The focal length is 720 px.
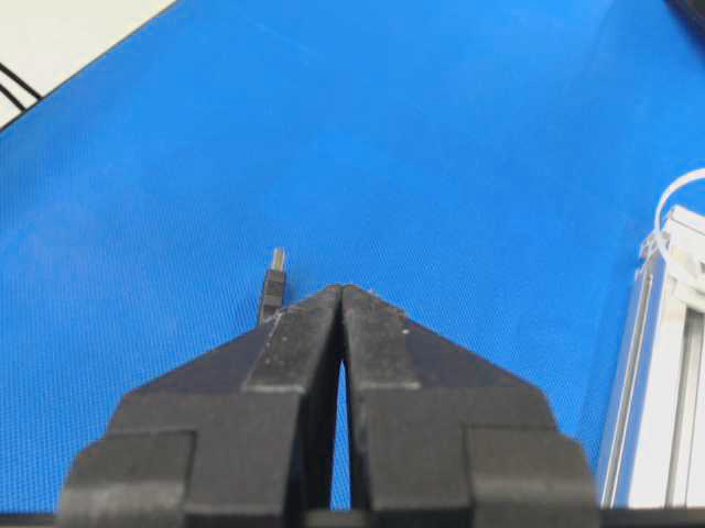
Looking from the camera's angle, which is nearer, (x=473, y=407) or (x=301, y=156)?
(x=473, y=407)

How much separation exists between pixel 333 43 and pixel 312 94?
5.5 centimetres

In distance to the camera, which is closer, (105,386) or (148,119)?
(105,386)

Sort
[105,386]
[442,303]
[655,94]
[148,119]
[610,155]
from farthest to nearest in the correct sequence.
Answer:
[655,94], [610,155], [148,119], [442,303], [105,386]

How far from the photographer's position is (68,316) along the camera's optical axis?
0.264 m

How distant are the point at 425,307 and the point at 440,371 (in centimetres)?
20.5

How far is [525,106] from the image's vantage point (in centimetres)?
42.0

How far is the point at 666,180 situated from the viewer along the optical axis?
0.396 meters

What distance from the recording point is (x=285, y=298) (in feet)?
0.946

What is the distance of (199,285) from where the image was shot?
284 mm

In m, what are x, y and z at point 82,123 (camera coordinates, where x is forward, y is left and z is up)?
(0.333, 0.124, 0.070)

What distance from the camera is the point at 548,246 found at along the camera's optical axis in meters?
0.335

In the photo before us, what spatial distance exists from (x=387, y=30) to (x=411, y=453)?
40.6 centimetres

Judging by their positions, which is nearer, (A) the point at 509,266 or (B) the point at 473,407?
(B) the point at 473,407

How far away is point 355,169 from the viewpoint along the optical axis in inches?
13.67

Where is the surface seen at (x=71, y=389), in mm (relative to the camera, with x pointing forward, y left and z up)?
(246, 95, -40)

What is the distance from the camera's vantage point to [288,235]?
31.1 centimetres

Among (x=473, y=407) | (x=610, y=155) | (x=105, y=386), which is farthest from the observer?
(x=610, y=155)

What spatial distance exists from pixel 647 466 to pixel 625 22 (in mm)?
374

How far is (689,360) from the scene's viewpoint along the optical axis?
0.908 feet

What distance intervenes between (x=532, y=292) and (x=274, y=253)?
114 mm

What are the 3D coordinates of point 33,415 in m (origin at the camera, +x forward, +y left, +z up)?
(0.237, 0.104, -0.047)

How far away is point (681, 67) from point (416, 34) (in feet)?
0.628
